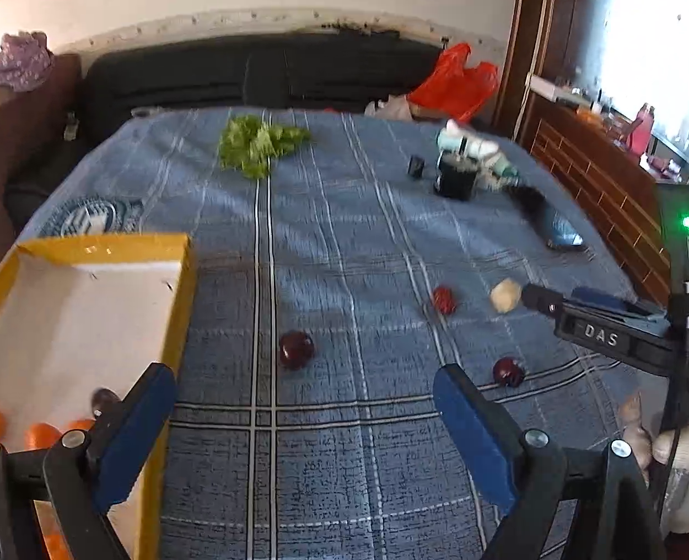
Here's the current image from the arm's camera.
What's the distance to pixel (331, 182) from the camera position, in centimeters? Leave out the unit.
44.7
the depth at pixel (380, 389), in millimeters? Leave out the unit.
253
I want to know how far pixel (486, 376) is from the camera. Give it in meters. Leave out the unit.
0.270
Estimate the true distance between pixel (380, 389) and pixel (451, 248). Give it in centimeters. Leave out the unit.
20.3
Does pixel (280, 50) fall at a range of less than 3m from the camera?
Yes.
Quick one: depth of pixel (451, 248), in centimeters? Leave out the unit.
38.5
